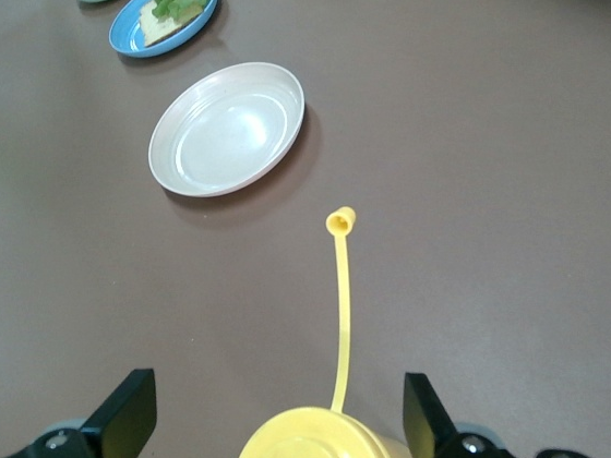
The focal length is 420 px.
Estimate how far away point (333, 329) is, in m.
0.35
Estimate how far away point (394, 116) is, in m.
0.44
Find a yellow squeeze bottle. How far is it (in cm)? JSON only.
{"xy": [312, 447], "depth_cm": 15.0}
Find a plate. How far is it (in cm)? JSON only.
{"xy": [232, 125], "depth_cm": 50.9}
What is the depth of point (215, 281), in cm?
40.8
